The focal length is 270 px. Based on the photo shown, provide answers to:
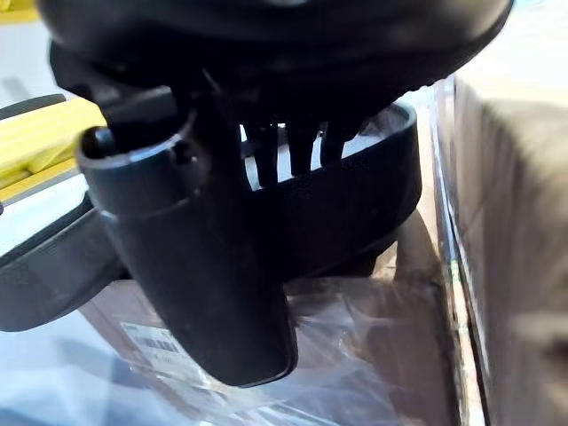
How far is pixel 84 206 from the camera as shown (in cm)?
12.8

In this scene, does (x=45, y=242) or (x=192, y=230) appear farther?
(x=45, y=242)

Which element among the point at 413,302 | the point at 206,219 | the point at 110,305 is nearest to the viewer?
the point at 206,219

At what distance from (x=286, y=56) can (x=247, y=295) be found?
0.05 m

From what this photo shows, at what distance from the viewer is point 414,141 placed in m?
0.09

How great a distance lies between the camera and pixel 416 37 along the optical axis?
0.05 meters

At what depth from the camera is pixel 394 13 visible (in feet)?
0.14

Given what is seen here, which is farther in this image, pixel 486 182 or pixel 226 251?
pixel 486 182

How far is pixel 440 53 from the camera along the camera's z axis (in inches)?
1.94

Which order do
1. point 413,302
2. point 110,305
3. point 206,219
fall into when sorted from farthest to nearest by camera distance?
point 110,305, point 413,302, point 206,219

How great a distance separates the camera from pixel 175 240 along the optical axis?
0.06 m

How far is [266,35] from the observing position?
4.5cm

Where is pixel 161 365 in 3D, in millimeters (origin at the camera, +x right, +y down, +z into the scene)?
(-75, 90, 167)

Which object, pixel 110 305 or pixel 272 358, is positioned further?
pixel 110 305

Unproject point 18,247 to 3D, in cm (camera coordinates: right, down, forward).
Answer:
(-12.0, 1.3, 12.2)

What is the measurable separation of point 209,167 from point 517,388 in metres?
0.12

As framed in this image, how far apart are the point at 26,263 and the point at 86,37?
116 millimetres

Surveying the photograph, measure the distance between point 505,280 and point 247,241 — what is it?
0.09m

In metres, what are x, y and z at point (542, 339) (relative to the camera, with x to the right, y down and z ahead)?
(0.049, 0.023, 0.050)

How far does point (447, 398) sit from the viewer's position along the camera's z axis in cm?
10.7

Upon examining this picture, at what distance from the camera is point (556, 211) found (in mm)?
64

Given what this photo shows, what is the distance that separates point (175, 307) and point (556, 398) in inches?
4.02
